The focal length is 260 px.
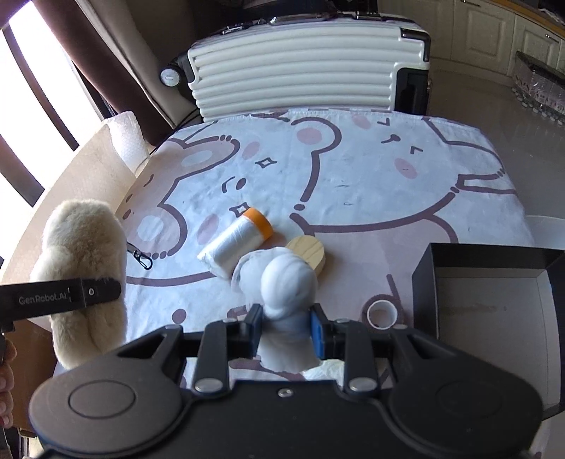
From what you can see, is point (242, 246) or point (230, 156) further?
point (230, 156)

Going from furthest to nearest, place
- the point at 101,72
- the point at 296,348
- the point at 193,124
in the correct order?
the point at 193,124 > the point at 101,72 > the point at 296,348

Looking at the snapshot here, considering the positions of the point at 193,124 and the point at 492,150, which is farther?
the point at 193,124

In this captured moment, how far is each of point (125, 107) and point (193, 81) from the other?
17.8 centimetres

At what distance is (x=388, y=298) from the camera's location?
241mm

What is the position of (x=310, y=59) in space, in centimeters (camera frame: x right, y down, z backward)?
(4.0, -33.5, -38.7)

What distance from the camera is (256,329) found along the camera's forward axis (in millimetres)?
109

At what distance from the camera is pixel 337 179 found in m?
0.37

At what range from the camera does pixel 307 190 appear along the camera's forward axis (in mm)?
368

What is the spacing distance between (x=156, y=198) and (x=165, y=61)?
328 mm

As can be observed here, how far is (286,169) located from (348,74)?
0.23m

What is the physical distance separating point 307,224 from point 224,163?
0.21m

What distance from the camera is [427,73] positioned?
1.185 ft

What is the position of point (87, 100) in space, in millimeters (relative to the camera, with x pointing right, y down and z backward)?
(-495, -357, -429)

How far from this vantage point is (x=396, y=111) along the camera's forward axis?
1.457 ft

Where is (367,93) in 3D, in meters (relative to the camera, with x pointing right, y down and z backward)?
(0.151, -0.290, -0.427)

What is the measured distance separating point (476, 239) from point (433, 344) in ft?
0.95

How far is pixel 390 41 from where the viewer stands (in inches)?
12.69

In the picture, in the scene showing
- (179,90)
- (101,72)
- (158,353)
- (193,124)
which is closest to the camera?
(158,353)

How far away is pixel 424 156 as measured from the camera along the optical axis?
1.216ft

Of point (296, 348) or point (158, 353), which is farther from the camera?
point (296, 348)

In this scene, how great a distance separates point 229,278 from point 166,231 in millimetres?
152

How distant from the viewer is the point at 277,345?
0.13 m
